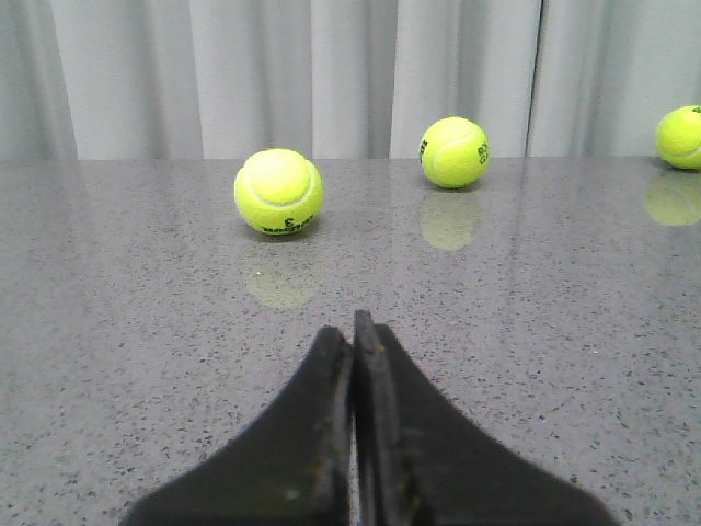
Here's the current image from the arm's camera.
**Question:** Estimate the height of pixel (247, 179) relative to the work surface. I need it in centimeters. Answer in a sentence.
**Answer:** It's 5.3 centimetres up.

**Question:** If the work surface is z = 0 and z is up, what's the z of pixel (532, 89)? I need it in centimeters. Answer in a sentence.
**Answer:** It's 7.8 centimetres up.

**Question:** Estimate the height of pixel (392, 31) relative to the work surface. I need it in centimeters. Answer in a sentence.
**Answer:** Its height is 14.7 centimetres.

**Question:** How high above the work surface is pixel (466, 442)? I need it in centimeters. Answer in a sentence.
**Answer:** It's 10.9 centimetres up.

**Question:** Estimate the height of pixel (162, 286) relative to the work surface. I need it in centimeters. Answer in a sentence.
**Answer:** Its height is 0.0 centimetres.

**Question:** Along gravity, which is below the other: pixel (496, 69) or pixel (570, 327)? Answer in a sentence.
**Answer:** It's pixel (570, 327).

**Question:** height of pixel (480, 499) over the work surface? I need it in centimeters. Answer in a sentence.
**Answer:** Its height is 11.3 centimetres.

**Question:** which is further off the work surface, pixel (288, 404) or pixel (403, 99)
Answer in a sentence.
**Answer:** It's pixel (288, 404).

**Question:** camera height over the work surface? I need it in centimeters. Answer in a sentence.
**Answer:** It's 16.2 centimetres up.

